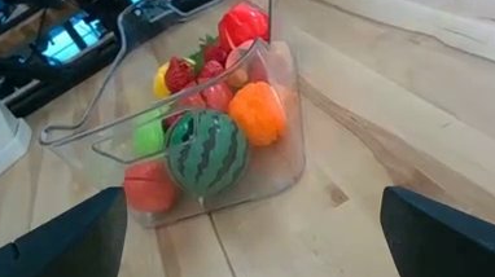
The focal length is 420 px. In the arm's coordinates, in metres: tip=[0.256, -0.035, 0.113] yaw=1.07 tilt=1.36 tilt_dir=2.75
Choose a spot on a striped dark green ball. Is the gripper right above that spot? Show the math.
Striped dark green ball: at (206, 154)
Going straight down, the gripper lands: below the picture
Gap right in the picture ≈ -0.066 m
Gap up in the picture ≈ 0.150 m
Picture right, in the arm's axes = (cos(yaw), sin(yaw)) = (cos(1.07), sin(1.07)) = (0.480, 0.877)
Picture up, in the arm's axes = (-sin(yaw), cos(yaw)) = (-0.877, 0.480)
Move = gap right * picture right + gap up * picture up = -0.066 * (0.480, 0.877) + 0.150 * (-0.877, 0.480) = (-0.163, 0.014) m
New position = tip + move = (0.256, -0.035) + (-0.163, 0.014) = (0.093, -0.021) m
Distance to move = sqrt((-0.163)^2 + 0.014^2) = 0.164 m
Lined up (within 0.02 m)? 0.164 >= 0.02, so no
